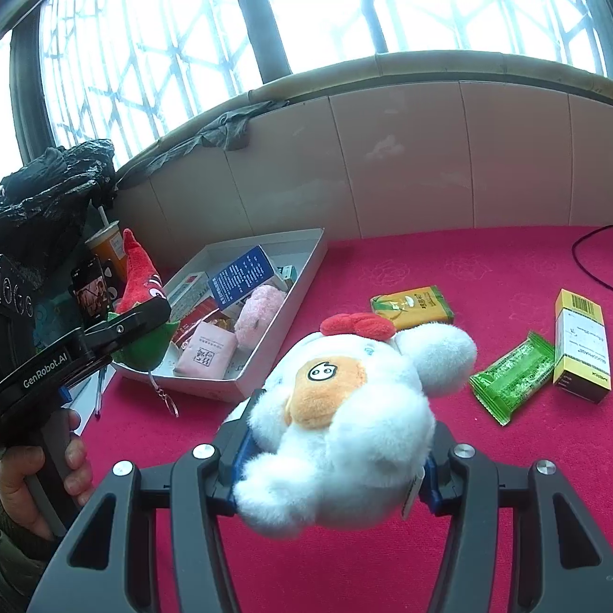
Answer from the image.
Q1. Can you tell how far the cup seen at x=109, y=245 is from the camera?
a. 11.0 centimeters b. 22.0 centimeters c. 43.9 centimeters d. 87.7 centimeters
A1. c

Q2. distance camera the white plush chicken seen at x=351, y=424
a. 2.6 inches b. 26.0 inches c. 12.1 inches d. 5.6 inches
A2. a

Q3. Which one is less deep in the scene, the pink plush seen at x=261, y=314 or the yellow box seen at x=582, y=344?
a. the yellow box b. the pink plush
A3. a

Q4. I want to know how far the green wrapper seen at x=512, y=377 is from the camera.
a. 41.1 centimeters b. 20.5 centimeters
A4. b

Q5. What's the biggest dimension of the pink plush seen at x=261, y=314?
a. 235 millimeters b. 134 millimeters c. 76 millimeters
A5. c

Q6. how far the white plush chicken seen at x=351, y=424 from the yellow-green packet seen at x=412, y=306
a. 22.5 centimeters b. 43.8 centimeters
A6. a

